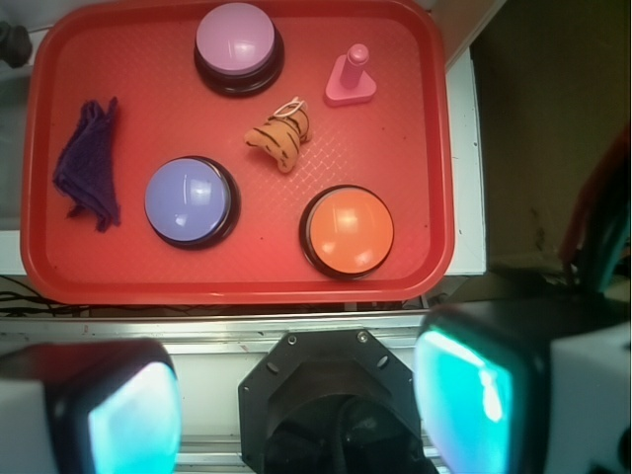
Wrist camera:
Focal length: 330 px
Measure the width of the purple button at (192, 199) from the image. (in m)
Looks like 0.074 metres.

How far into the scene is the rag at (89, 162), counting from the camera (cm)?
Depth: 27.6 centimetres.

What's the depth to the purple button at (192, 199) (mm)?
Somewhere near 271 millimetres.

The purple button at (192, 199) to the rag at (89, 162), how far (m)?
Close to 0.101 metres.

